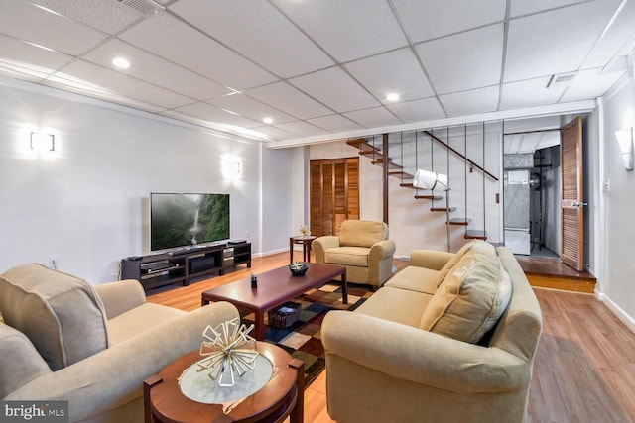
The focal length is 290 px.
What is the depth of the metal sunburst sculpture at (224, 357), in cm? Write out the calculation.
Edges: (232, 319), (232, 387)
Actual span ≈ 27.5 cm
Span in the image = 387 - 319 = 68 px
Distance from the camera = focal length × actual span / span in the image = 290 × 27.5 / 68 = 117.3 cm
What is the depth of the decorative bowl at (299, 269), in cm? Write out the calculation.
Edges: (288, 266), (308, 266)
Actual span ≈ 21.3 cm
Span in the image = 308 - 288 = 20 px
Distance from the camera = focal length × actual span / span in the image = 290 × 21.3 / 20 = 308.9 cm
